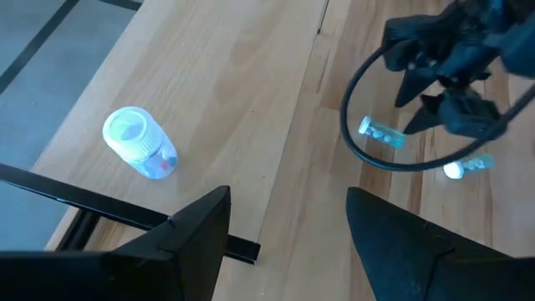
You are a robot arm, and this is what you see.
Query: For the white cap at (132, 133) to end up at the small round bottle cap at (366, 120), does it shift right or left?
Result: right
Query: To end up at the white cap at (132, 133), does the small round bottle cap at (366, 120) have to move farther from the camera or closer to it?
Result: closer
